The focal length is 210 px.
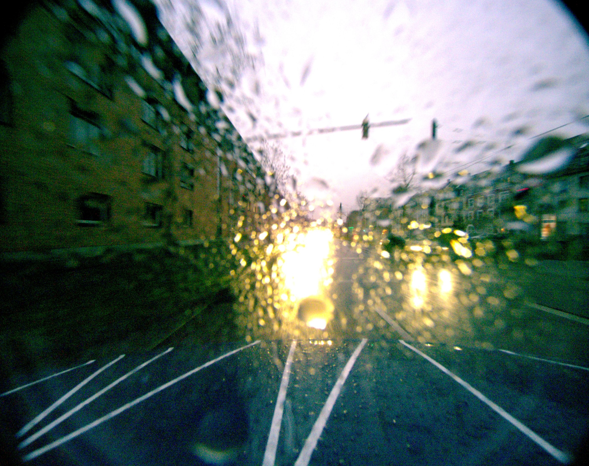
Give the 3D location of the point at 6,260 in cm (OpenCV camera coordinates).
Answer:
(-967, 85, 692)

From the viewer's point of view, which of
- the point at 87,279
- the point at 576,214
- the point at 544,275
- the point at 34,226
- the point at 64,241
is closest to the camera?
the point at 87,279

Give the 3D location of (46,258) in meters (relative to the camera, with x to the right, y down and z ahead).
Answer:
(-9.61, 0.88, 7.97)

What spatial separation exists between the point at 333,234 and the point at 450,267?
53.3 meters

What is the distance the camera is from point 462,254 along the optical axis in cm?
1143

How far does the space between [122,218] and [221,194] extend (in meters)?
13.4

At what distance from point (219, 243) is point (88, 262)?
13.6m

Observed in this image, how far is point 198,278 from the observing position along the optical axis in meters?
6.72

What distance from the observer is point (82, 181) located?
363 inches

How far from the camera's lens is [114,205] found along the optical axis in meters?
10.7

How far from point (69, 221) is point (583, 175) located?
57015 millimetres

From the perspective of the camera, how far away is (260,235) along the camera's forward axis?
42.9 m

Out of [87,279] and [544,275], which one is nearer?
[87,279]

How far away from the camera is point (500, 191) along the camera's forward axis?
43391 millimetres

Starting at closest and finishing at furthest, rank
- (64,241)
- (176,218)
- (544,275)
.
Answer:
1. (544,275)
2. (64,241)
3. (176,218)

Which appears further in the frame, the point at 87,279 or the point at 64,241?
the point at 64,241

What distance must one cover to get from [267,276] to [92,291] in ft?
15.6

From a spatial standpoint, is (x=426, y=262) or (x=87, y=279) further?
(x=426, y=262)

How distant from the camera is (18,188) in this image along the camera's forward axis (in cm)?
718

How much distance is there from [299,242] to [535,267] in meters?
13.5

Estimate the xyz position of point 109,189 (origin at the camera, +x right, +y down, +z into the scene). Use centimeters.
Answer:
(-940, -228, 1043)

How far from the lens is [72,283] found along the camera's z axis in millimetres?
5609

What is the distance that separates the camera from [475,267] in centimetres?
834
